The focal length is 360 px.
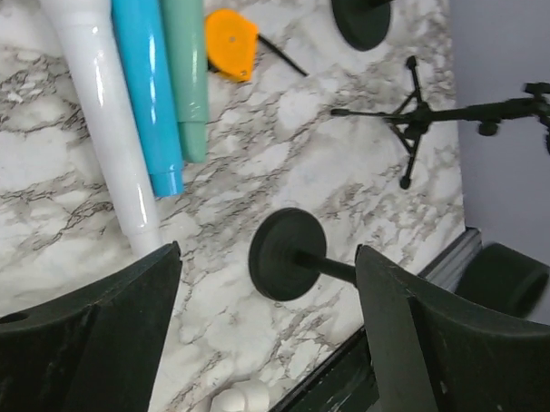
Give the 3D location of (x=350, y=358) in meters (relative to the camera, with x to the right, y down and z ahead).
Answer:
(0.113, 0.228, 0.524)

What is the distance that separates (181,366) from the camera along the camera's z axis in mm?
351

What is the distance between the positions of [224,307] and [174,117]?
19.9 cm

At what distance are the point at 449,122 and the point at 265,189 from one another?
1.407 ft

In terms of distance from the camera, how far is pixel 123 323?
0.097 meters

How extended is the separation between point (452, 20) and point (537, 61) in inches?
6.32

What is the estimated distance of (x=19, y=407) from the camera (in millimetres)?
63

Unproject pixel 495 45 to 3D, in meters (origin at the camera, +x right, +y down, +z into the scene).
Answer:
(0.381, -0.276, 0.600)

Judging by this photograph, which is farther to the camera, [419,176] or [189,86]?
[419,176]

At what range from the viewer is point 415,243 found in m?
0.605

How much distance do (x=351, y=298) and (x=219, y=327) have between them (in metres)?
0.218

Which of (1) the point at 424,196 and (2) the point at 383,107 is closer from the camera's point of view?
(2) the point at 383,107

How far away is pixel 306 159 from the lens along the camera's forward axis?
0.426 metres

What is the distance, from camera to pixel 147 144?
0.925 ft

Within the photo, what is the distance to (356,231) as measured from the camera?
500 mm

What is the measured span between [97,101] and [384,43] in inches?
15.80

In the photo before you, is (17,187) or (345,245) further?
(345,245)

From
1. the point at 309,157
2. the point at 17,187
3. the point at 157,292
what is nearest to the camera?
the point at 157,292

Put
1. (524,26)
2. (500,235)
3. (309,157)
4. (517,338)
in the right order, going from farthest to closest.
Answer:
(500,235)
(524,26)
(309,157)
(517,338)

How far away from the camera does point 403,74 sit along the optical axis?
53.1cm

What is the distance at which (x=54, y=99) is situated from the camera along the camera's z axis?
0.263 m

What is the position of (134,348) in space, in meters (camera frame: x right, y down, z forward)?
(-0.041, 0.042, 0.104)

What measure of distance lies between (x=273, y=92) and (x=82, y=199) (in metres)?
0.218
